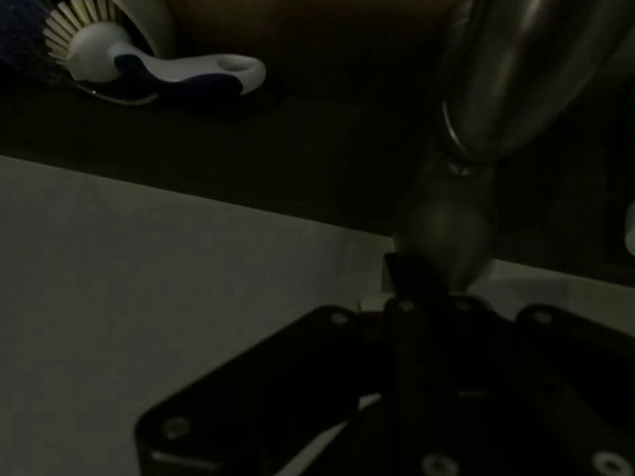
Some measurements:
Q1. From the camera's point of view, is the spot @ 534,72 or the handle @ 450,227 farther away?
A1. The handle is deeper.

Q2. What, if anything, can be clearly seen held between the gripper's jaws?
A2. Nothing can be clearly seen held in the gripper, though the view is quite dark.

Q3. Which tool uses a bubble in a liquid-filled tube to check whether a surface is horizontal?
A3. A spirit level

Q4. what is distance of the spot at 26,26 to the camera
A4. 13.8 inches or so.

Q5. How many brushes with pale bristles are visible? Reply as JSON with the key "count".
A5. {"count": 1}

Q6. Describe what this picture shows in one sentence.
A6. In a dimly lit scene, a black gripper reaches over a pale grey surface near a rounded metal object, with a white and dark blue brush lying on a dark strip at the upper left.

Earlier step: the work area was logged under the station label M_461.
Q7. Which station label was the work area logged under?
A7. The work area was logged under station label M_461.

Q8. Find the depth of the dish brush @ 180,72.
A8. 13.8 inches or so.

